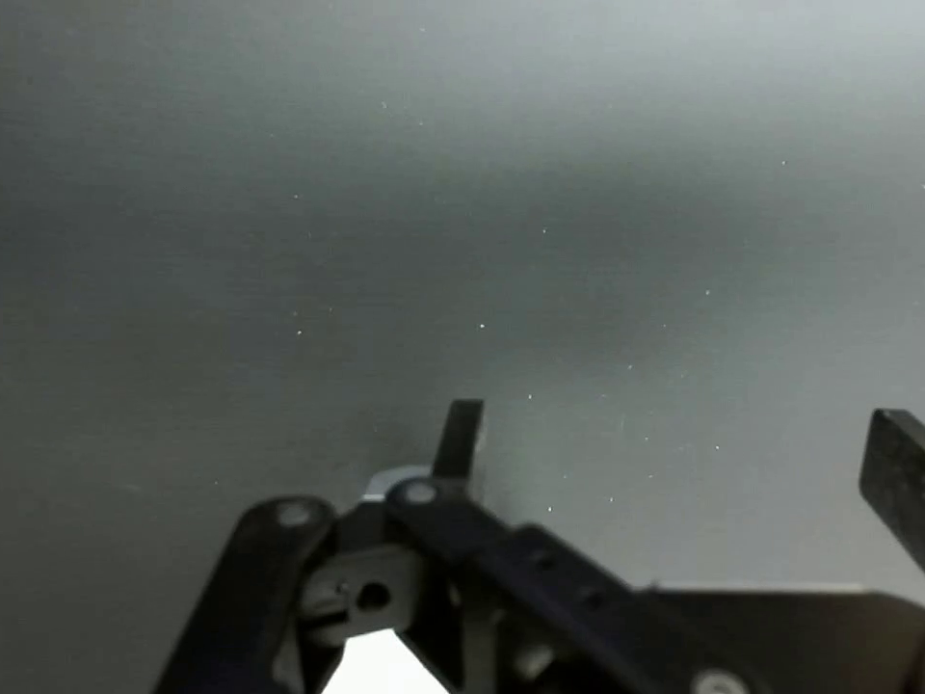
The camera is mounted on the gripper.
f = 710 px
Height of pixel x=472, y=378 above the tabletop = 0 cm.
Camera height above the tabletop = 43 cm.
